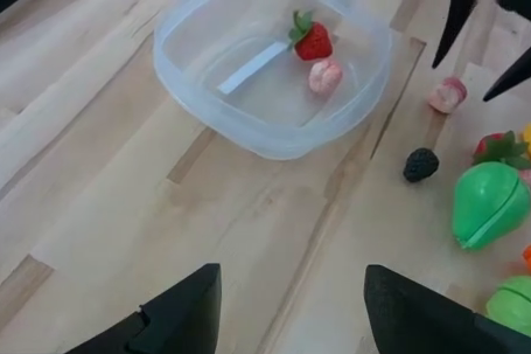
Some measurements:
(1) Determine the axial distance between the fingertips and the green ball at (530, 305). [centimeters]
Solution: Roughly 9.7 cm ahead of the tips.
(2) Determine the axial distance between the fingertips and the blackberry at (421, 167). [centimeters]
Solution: Roughly 18.6 cm ahead of the tips.
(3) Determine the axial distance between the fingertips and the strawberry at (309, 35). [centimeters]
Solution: Roughly 25.9 cm ahead of the tips.
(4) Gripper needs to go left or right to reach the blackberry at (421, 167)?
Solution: Right!
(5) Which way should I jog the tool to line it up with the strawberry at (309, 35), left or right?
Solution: Right, judging by the image.
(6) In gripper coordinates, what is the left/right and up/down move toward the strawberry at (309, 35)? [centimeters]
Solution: It's 3.2 cm to the right and 8.9 cm up.
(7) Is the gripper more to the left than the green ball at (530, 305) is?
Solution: Yep
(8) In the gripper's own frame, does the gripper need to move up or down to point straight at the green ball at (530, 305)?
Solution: For pointing at the green ball at (530, 305), the required vertical shift in gripper coordinates is down.
